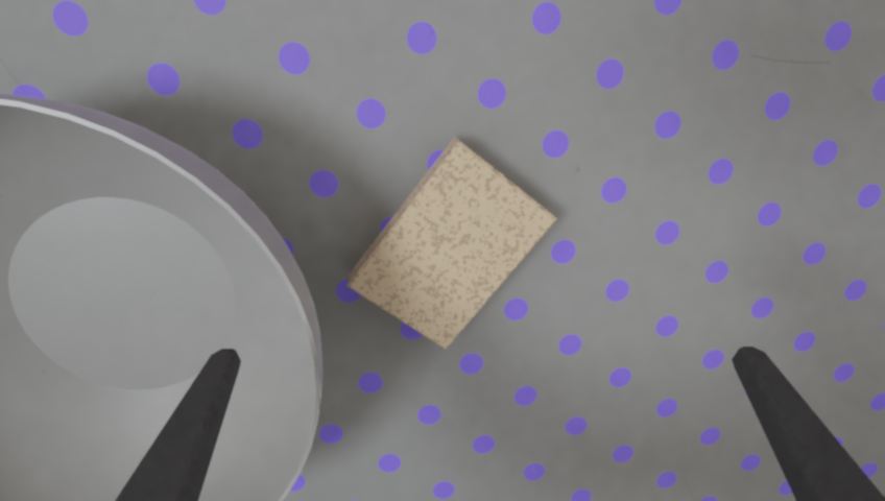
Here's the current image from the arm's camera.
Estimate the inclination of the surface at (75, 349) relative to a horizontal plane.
roughly 0 deg
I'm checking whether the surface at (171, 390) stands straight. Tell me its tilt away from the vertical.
roughly 59 deg
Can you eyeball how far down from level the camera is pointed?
roughly 69 deg
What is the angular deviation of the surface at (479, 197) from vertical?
roughly 90 deg
